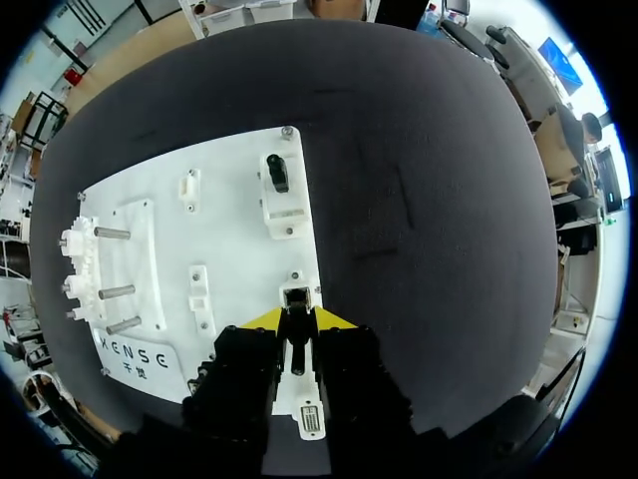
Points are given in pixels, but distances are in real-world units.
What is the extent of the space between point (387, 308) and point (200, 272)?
15.2 cm

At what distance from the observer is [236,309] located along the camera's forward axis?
148 millimetres

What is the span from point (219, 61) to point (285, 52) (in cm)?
8.2

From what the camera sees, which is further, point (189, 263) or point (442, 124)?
point (442, 124)

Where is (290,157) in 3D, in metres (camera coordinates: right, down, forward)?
(-0.012, -0.052, 0.138)

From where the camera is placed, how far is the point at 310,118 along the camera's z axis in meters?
0.17

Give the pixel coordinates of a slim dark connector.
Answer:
(297, 352)

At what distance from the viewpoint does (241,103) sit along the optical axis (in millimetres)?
171

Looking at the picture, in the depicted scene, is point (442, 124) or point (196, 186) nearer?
point (196, 186)

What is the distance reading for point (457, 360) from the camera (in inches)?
6.00

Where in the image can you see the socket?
(297, 297)

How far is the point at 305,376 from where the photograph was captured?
0.474ft

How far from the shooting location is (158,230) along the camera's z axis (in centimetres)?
15.1

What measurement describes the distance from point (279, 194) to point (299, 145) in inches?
2.06

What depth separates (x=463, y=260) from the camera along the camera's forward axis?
6.36 inches

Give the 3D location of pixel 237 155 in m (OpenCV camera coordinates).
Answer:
(-0.057, -0.064, 0.158)

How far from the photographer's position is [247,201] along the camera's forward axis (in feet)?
0.51

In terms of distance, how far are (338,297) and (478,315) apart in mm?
162

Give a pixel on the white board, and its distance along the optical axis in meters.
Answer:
(240, 250), 0.151 meters
